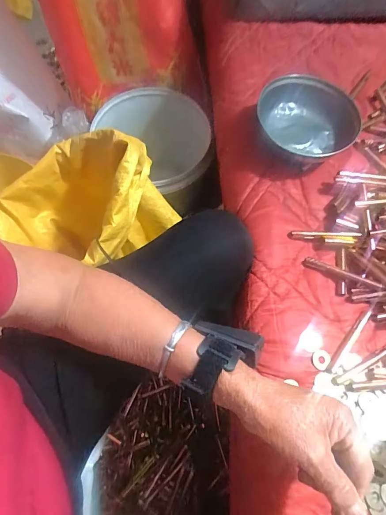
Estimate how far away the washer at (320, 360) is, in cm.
37.1
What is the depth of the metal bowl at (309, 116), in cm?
47.7
